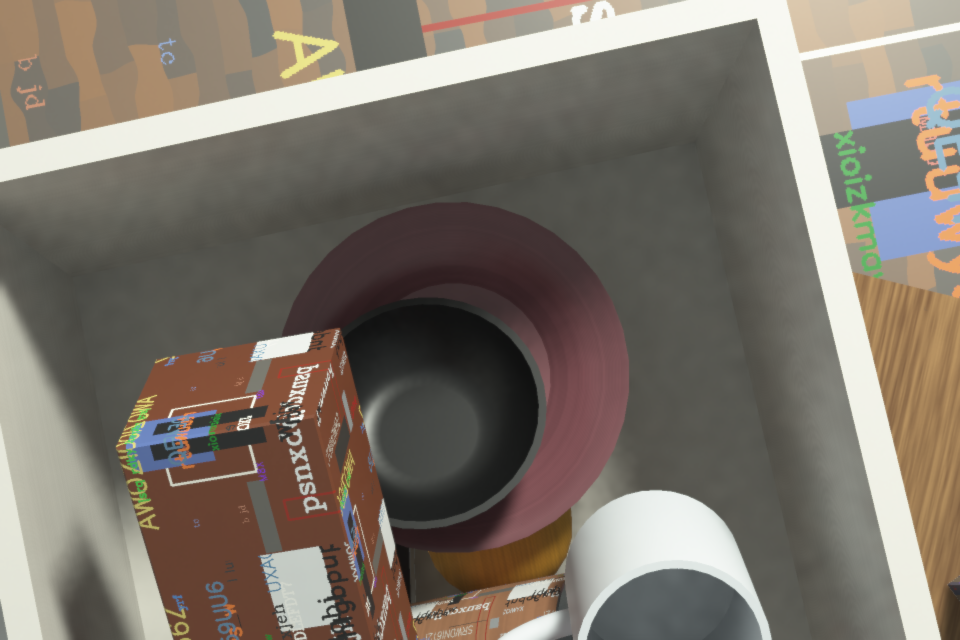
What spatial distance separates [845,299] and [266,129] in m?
0.20

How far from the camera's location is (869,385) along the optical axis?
0.73m

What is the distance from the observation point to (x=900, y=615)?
2.383 ft

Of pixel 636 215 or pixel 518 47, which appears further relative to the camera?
pixel 636 215

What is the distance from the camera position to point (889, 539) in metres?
0.73

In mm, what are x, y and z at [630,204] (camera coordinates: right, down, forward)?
(66, -50, 961)

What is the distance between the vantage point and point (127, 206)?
830 millimetres

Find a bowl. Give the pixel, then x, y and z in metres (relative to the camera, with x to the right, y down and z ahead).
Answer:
(444,407), at (-0.014, 0.035, 0.877)

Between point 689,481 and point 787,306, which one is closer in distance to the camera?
point 787,306

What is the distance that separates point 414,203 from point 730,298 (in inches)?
5.66

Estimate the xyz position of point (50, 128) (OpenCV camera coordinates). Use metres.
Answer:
(-0.189, -0.084, 0.969)

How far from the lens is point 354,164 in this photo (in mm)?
847

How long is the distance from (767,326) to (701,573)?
10.8 cm

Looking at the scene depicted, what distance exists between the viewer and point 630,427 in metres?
0.95

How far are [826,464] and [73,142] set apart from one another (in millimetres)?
294

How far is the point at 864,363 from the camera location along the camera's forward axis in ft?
2.41

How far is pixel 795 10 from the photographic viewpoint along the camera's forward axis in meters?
0.98

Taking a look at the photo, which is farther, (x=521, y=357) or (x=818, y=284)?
(x=521, y=357)
